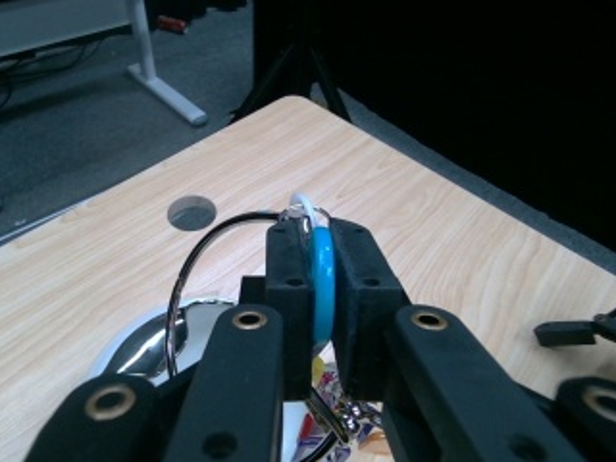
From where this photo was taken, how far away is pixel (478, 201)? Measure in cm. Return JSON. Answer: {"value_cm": 48.5}
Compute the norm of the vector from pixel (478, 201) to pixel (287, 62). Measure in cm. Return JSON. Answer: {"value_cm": 101.3}
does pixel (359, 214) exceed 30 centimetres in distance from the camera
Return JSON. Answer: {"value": true}
